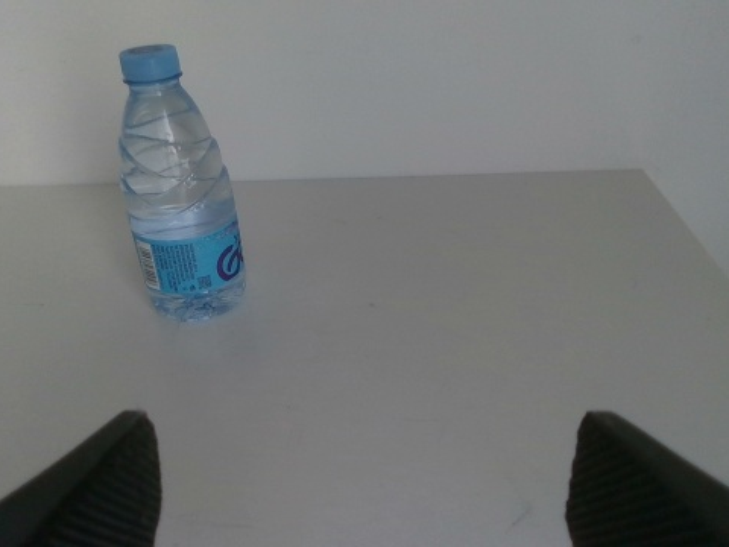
(1) how far away is the point at [90, 161] from the camera in this shot
Solution: 64.0 cm
(2) From where this photo was taken, how far away is the point at [6, 333]?
Solution: 43.5 cm
(3) From where this photo was taken, how far away is the point at [570, 523]?
Solution: 12.1 cm
